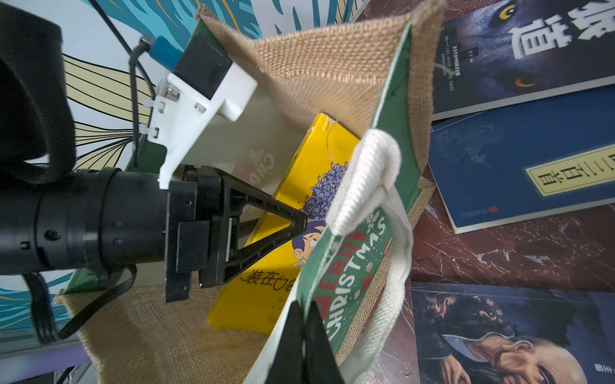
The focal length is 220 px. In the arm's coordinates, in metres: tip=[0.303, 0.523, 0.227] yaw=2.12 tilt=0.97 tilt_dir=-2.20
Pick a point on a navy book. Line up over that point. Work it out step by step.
Navy book: pixel (522, 162)
Going straight down, the gripper lands at: (383, 297)
Error right in the image ≈ 0.157 m
Error up in the image ≈ 0.124 m
Image right, in the arm's axes = (cos(yaw), sin(yaw)) = (cos(2.12), sin(2.12)) = (-0.522, 0.853)
Image up, in the arm's axes = (-sin(yaw), cos(yaw)) = (-0.853, -0.522)
Move = error right · image right + error up · image up = 0.157 · (-0.522, 0.853) + 0.124 · (-0.853, -0.522) = (-0.188, 0.069) m
Target = tip + move = (0.303, 0.523) + (-0.188, 0.069) = (0.115, 0.592) m
Distance to move = √((-0.188)² + 0.069²) = 0.200 m
Lined up before the move (within 0.02 m)? 0.200 ≥ 0.02, so no
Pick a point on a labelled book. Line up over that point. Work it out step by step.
Labelled book: pixel (522, 51)
Going straight down, the gripper lands at: (383, 297)
Error right in the image ≈ 0.189 m
Error up in the image ≈ 0.243 m
Image right, in the arm's axes = (cos(yaw), sin(yaw)) = (cos(2.12), sin(2.12)) = (-0.522, 0.853)
Image up, in the arm's axes = (-sin(yaw), cos(yaw)) = (-0.853, -0.522)
Move = error right · image right + error up · image up = 0.189 · (-0.522, 0.853) + 0.243 · (-0.853, -0.522) = (-0.306, 0.034) m
Target = tip + move = (0.303, 0.523) + (-0.306, 0.034) = (-0.003, 0.557) m
Distance to move = √((-0.306)² + 0.034²) = 0.308 m
Lined up before the move (within 0.02 m)? 0.308 ≥ 0.02, so no
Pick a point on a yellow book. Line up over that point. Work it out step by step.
Yellow book: pixel (246, 308)
Going straight down, the gripper lands at: (383, 297)
Error right in the image ≈ -0.108 m
Error up in the image ≈ -0.009 m
Image right, in the arm's axes = (cos(yaw), sin(yaw)) = (cos(2.12), sin(2.12)) = (-0.522, 0.853)
Image up, in the arm's axes = (-sin(yaw), cos(yaw)) = (-0.853, -0.522)
Move = error right · image right + error up · image up = -0.108 · (-0.522, 0.853) + (-0.009) · (-0.853, -0.522) = (0.064, -0.087) m
Target = tip + move = (0.303, 0.523) + (0.064, -0.087) = (0.367, 0.436) m
Distance to move = √(0.064² + (-0.087)²) = 0.108 m
Lined up before the move (within 0.02 m)? 0.108 ≥ 0.02, so no
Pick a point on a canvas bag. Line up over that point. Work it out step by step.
Canvas bag: pixel (321, 69)
Going straight down, the gripper lands at: (383, 297)
Error right in the image ≈ 0.019 m, ignoring height (the point only appears left of the landing spot because of the viewpoint)
Error up in the image ≈ 0.113 m
Image right, in the arm's axes = (cos(yaw), sin(yaw)) = (cos(2.12), sin(2.12)) = (-0.522, 0.853)
Image up, in the arm's axes = (-sin(yaw), cos(yaw)) = (-0.853, -0.522)
Move = error right · image right + error up · image up = 0.019 · (-0.522, 0.853) + 0.113 · (-0.853, -0.522) = (-0.106, -0.043) m
Target = tip + move = (0.303, 0.523) + (-0.106, -0.043) = (0.197, 0.480) m
Distance to move = √((-0.106)² + (-0.043)²) = 0.114 m
Lined up before the move (within 0.02 m)? 0.114 ≥ 0.02, so no
